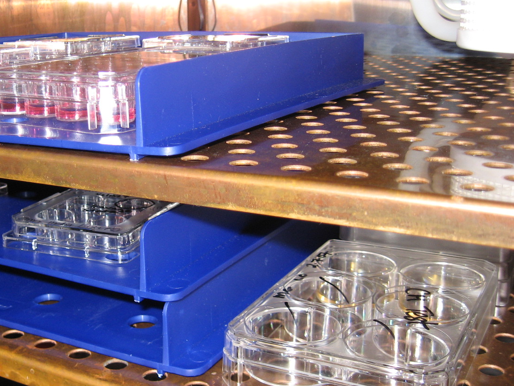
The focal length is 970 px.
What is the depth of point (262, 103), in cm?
43.1
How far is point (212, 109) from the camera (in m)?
0.402
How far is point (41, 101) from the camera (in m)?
0.435
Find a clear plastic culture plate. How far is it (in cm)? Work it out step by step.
Pixel: (365, 333)
Opposite edges: (223, 358), (491, 313)
Apparent span = √((491 − 223)² + (358 − 313)²) = 272 px
Physical span ≈ 11.4 cm
Distance = focal length × physical span / apparent span = 970 × 11.4 / 272 = 40.7 cm
